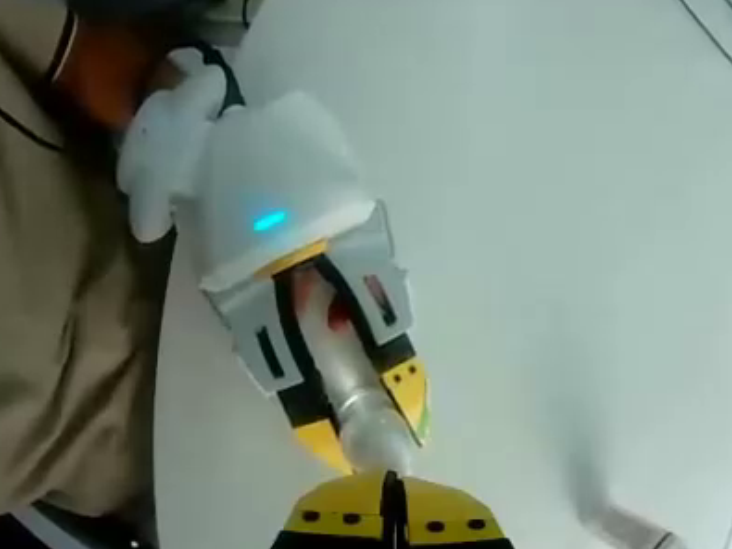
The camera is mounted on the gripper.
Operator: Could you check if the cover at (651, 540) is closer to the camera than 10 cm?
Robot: No.
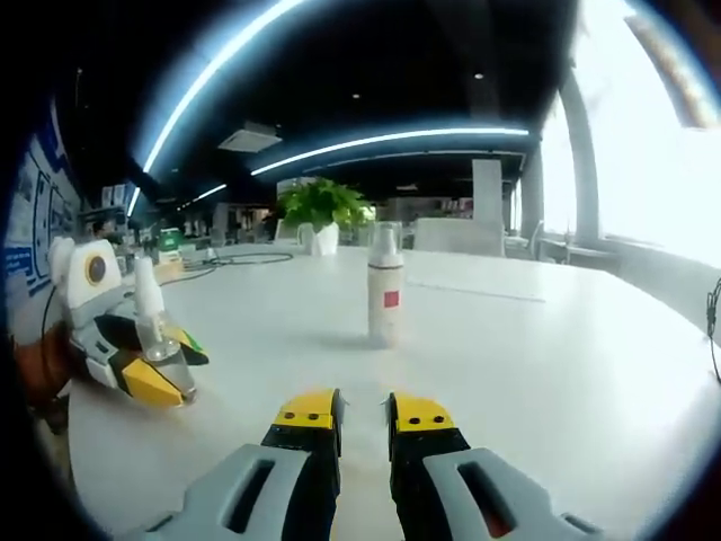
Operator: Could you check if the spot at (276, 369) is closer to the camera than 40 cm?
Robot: Yes.
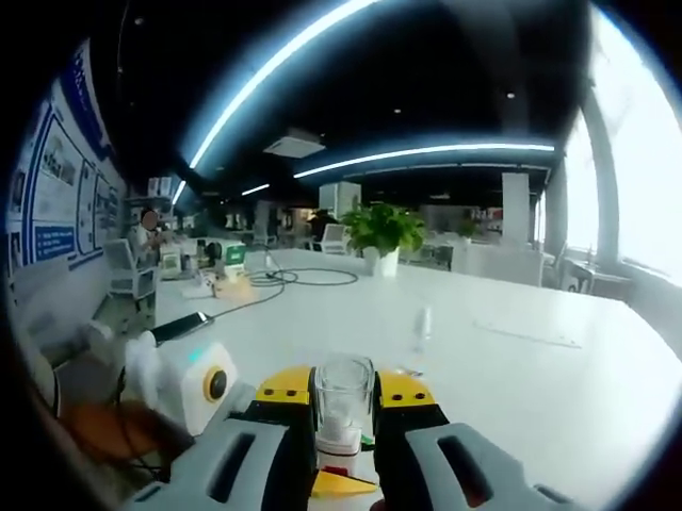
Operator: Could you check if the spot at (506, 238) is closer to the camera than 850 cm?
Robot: Yes.
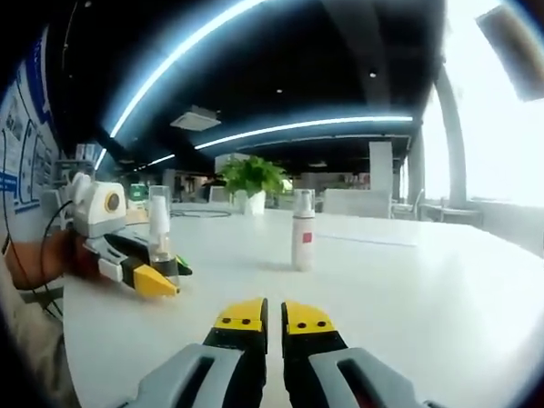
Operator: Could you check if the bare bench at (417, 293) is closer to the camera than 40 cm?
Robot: Yes.
